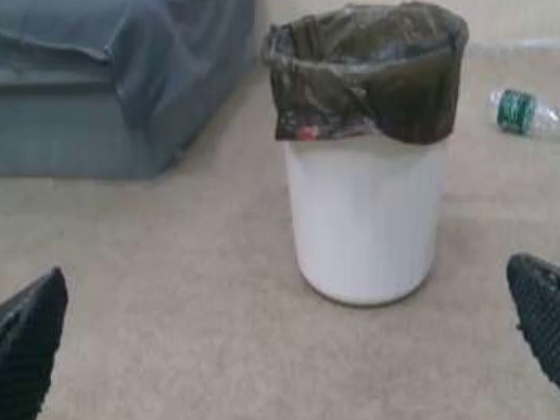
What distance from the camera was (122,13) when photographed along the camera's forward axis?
96.2 cm

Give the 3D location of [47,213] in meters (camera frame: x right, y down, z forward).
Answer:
(-0.479, 0.006, 1.026)

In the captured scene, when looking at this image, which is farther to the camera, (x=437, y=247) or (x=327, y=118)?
(x=437, y=247)

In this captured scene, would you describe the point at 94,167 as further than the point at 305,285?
Yes

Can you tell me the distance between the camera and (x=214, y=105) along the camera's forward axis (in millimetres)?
1424

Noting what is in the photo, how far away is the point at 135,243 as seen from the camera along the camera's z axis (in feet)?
2.95

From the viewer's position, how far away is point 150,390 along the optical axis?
599 millimetres

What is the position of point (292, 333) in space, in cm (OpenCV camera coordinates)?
(1.3, 12.0, 66.3)

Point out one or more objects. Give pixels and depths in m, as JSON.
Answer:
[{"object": "green-labelled bottle", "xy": [535, 112], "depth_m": 1.079}, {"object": "trash bin", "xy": [365, 147], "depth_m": 0.640}]

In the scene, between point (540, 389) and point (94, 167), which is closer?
point (540, 389)

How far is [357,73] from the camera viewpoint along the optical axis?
59.9 cm

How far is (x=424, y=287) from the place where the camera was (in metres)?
0.72

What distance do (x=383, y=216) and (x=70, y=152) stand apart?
77.3 centimetres

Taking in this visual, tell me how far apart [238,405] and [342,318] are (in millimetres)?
173

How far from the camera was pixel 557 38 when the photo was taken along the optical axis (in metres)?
1.60

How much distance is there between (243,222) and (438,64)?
0.42m

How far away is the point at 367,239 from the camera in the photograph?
2.238 feet

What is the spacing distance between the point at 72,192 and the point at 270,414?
2.406ft
